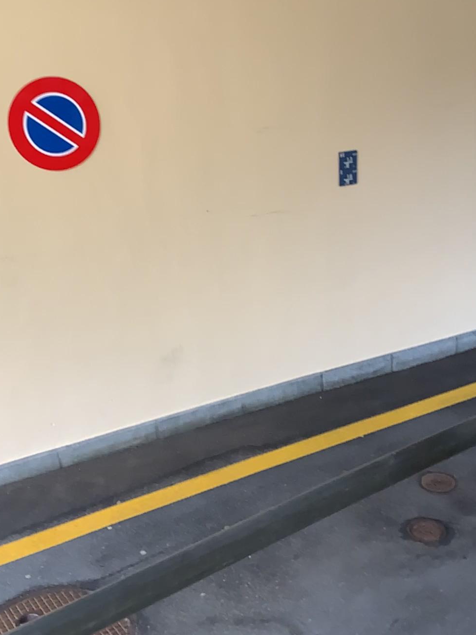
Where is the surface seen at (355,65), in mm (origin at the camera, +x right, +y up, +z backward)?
(747, 1600, -4870)

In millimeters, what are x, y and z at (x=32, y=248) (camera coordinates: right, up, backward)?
(-1150, 386, -4350)

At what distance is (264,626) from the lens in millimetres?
3420

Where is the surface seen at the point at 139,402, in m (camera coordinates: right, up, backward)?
(-0.63, -0.54, -4.95)

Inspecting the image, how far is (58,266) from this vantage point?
14.6 ft

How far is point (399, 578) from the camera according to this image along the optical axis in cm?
364

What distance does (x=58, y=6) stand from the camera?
4014 mm

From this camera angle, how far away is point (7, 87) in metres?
4.03

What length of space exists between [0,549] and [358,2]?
3.78 meters

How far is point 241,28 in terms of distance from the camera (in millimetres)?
4516

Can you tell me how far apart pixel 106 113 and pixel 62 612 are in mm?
3750

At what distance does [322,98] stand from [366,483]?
4134mm

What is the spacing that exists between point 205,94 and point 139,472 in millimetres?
2287

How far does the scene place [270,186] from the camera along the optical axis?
194 inches

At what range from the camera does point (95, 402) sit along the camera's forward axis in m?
4.81

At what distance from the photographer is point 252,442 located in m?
5.03

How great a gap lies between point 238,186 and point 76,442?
74.0 inches
